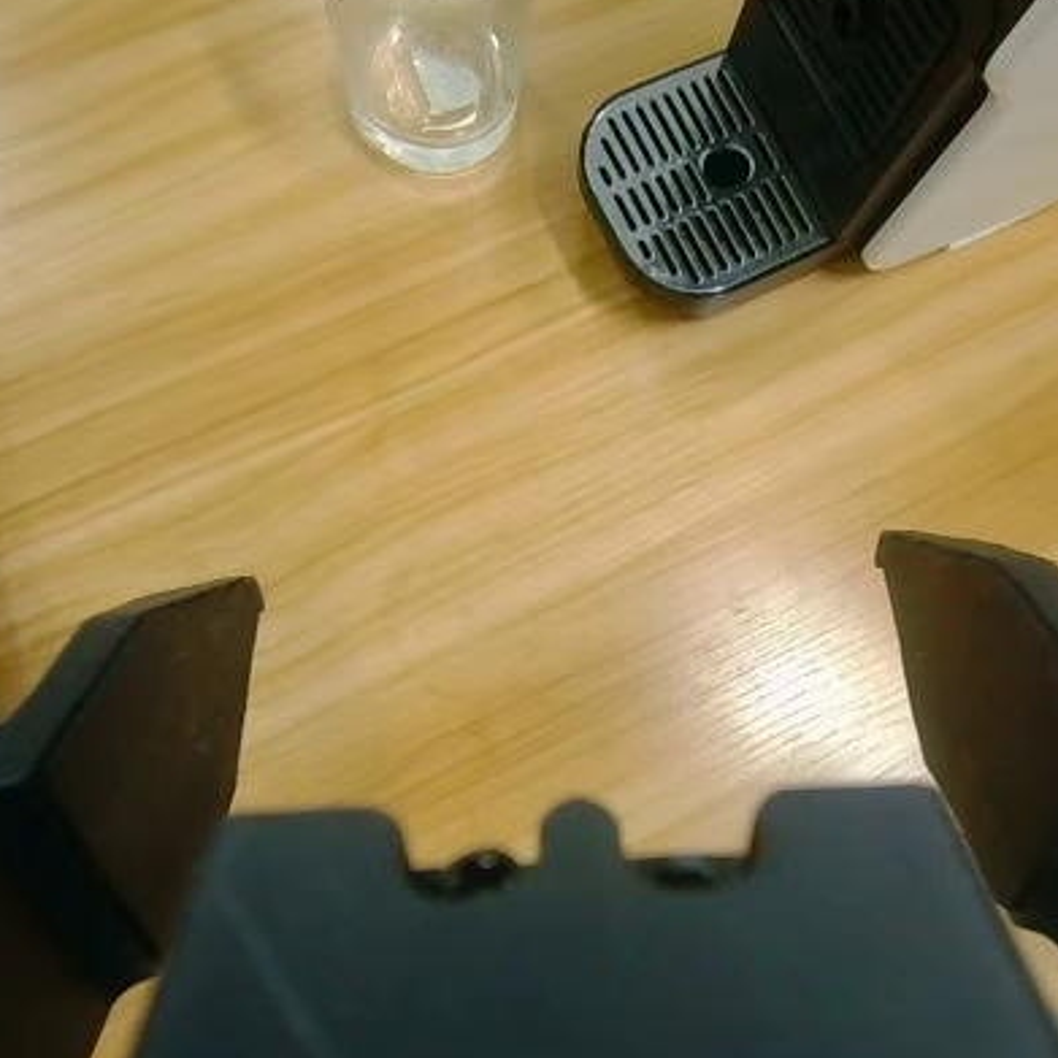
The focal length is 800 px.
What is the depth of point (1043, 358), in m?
0.334
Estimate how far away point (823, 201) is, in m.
0.294
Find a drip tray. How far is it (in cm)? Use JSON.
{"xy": [696, 196], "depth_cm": 29.6}
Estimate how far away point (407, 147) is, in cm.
29.7
